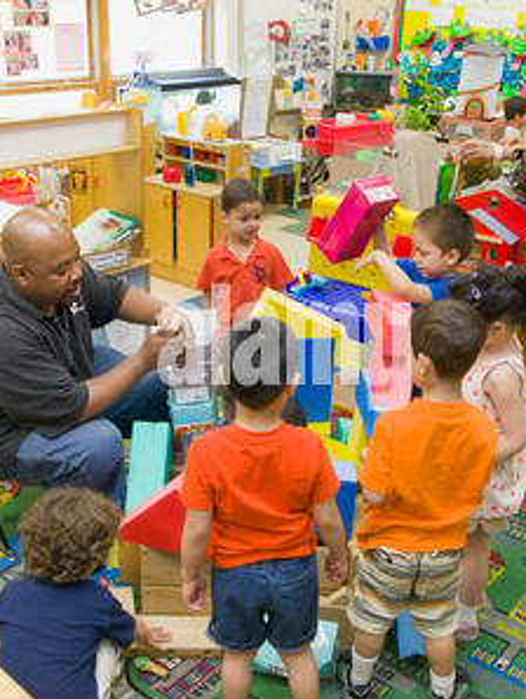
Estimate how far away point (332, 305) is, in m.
3.471
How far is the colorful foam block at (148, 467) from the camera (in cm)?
296.3
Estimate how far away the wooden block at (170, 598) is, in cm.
277.3
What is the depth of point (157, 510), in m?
2.607
